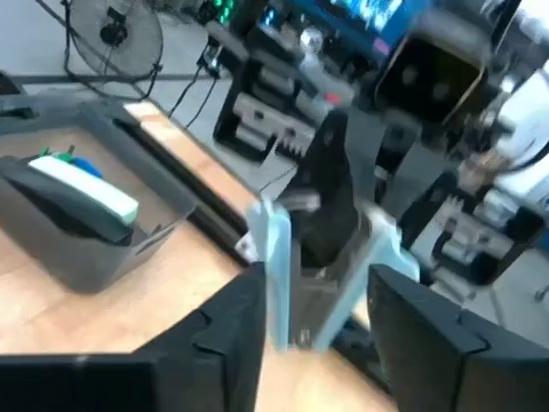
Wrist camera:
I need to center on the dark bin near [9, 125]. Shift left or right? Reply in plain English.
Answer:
The lateral correction needed for the dark bin near [9, 125] is to the left.
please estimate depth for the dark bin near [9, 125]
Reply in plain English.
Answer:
In this image, the depth of the dark bin near [9, 125] is roughly 14.0 inches.
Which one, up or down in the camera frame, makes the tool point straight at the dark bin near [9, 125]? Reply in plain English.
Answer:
Judging by the wrist camera, the tool tip reaches alignment with the dark bin near [9, 125] by moving up.
